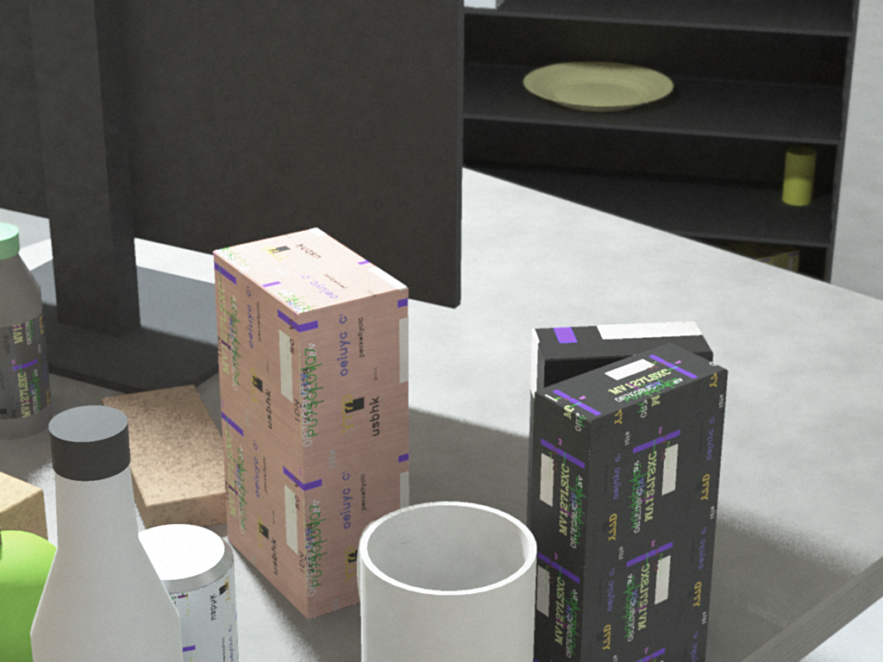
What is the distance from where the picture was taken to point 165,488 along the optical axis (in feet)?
3.519

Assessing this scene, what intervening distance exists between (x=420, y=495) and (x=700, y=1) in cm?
174.1

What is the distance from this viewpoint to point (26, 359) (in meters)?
1.153

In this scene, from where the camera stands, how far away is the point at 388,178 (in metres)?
1.160

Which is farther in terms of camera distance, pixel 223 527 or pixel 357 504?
pixel 223 527

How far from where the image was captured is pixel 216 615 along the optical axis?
79.0 cm

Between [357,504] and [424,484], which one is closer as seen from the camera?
[357,504]

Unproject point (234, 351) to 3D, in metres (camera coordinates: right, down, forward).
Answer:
(-0.112, 0.011, 0.988)

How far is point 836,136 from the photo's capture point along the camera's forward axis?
263.0 centimetres

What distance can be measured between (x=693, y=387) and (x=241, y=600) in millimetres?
296

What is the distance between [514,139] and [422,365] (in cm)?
174.6

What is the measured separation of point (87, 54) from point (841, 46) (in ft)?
6.013

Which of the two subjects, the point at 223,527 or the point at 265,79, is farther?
the point at 265,79

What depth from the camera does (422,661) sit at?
0.827m

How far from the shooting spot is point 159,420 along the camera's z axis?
1.151 m

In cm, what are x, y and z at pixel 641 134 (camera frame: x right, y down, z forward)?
(32.2, -31.7, 293.3)

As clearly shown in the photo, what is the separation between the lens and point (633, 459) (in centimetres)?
85.1
